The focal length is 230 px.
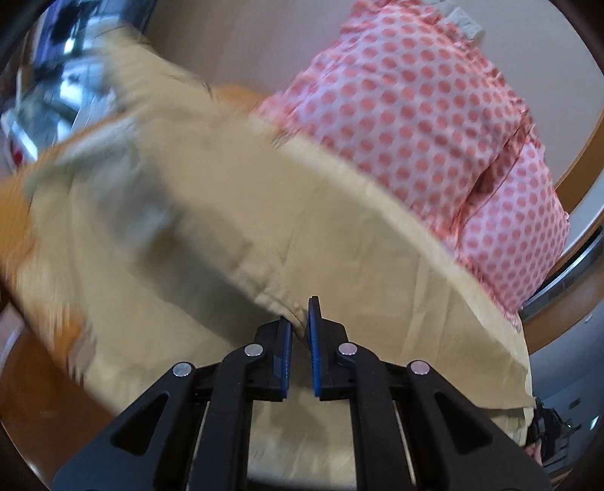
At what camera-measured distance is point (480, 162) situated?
367 millimetres

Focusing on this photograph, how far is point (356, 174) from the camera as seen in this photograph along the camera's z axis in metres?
0.403

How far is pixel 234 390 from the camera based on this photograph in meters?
0.056

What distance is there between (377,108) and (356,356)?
0.422 metres

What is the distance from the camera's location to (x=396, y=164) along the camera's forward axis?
39.5cm

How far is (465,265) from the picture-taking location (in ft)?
1.422

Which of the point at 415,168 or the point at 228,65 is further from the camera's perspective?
the point at 228,65

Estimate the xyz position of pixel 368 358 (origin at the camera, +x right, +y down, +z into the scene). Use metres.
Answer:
(0.023, 0.038, 0.070)

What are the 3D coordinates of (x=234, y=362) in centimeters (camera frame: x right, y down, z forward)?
(-2.2, 3.9, 6.9)

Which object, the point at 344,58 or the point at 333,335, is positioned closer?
the point at 333,335

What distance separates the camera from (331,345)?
0.268ft

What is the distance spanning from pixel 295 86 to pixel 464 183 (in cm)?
42.1

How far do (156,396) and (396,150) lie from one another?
0.458 metres

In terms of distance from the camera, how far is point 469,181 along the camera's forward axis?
0.400 m

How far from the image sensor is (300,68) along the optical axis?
1.436 ft

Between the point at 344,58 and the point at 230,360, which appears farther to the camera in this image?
the point at 344,58

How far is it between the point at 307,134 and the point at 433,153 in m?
0.251

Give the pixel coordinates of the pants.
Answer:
(234, 211)
